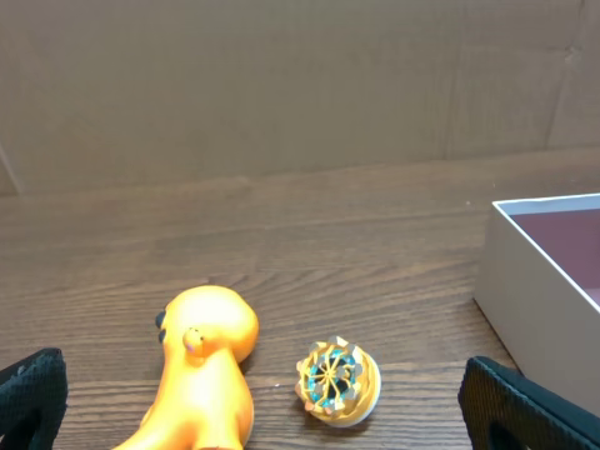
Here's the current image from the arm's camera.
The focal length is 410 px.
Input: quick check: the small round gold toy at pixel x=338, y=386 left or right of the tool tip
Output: right
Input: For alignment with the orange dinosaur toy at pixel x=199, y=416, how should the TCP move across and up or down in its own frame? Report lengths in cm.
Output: left: 3.3cm, then down: 10.3cm
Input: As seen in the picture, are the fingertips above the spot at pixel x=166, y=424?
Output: yes
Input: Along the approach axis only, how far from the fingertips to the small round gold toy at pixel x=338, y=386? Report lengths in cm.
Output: about 10.7cm
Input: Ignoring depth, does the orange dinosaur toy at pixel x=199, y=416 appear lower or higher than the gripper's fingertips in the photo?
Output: lower
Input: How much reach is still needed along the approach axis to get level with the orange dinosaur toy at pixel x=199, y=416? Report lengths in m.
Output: about 0.069m
